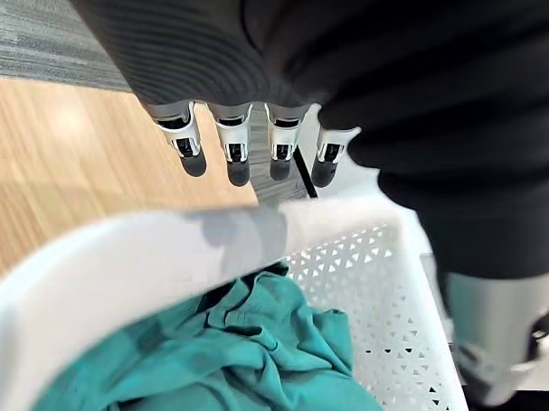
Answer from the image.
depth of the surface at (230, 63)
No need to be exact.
It's about 7 cm away.

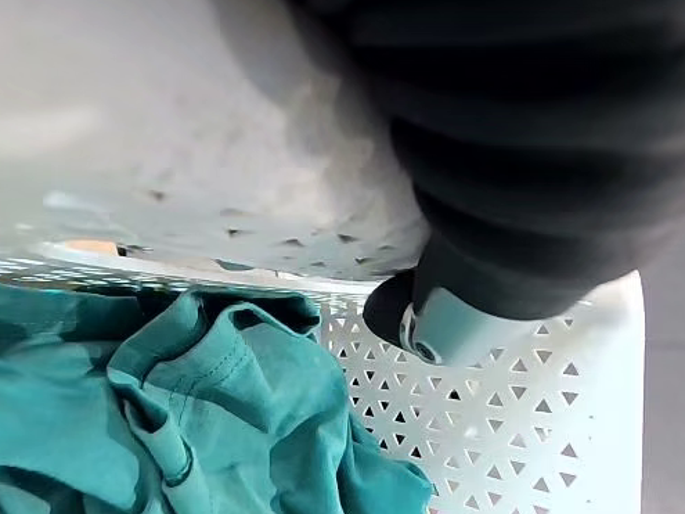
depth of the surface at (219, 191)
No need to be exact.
It's about 6 cm away.

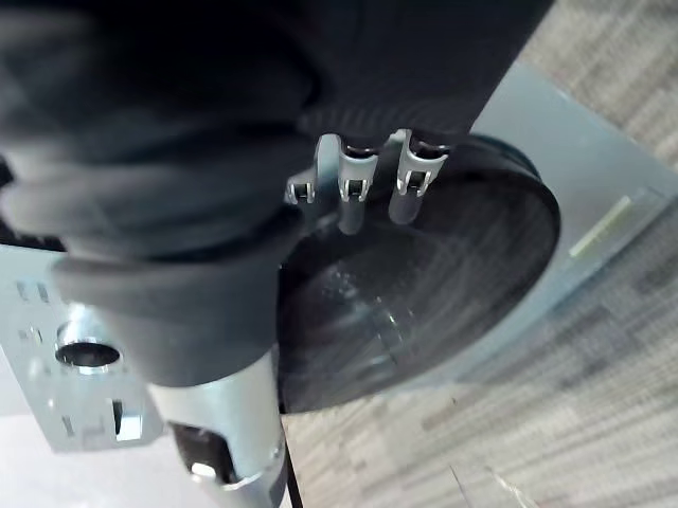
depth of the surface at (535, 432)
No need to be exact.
It's about 58 cm away.

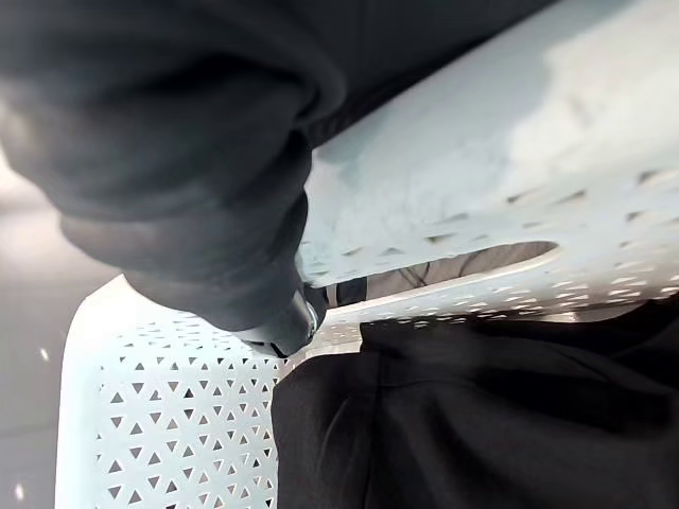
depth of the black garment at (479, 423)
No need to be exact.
It's about 15 cm away.

